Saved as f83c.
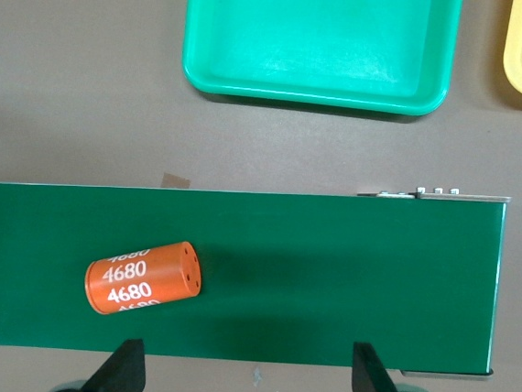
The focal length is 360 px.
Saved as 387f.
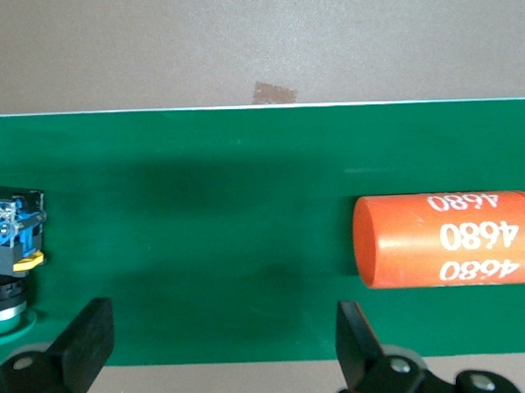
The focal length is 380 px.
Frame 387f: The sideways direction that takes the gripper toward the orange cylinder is right.
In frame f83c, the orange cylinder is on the left.
